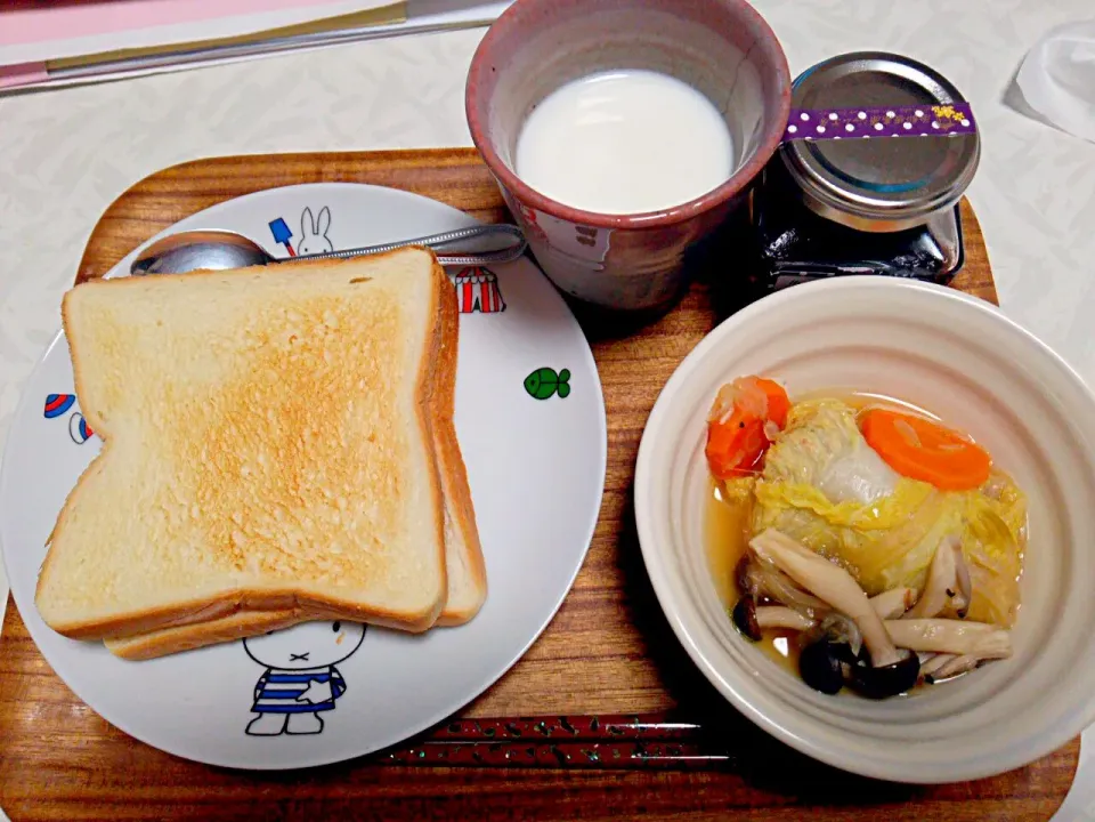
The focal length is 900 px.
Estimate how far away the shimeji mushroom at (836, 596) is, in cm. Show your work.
Opposite edges: (764, 531), (901, 660)
Actual size ≈ 5.3 cm
Size in pixels = √((901 - 764)² + (660 - 531)²) = 188 px
Depth = focal length × actual size / size in pixels = 900 × 5.3 / 188 = 25.4 cm
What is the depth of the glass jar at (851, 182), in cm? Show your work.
Opposite edges: (866, 50), (865, 274)
Actual size ≈ 6.9 cm
Size in pixels = √((866 - 865)² + (274 - 50)²) = 224 px
Depth = focal length × actual size / size in pixels = 900 × 6.9 / 224 = 27.7 cm
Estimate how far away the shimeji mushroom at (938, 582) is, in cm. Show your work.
Opposite edges: (955, 538), (915, 617)
Actual size ≈ 2.6 cm
Size in pixels = √((955 - 915)² + (617 - 538)²) = 89 px
Depth = focal length × actual size / size in pixels = 900 × 2.6 / 89 = 26.3 cm
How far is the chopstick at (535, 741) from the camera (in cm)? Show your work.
Opposite edges: (381, 757), (729, 750)
Actual size ≈ 10.6 cm
Size in pixels = √((729 - 381)² + (757 - 750)²) = 348 px
Depth = focal length × actual size / size in pixels = 900 × 10.6 / 348 = 27.4 cm
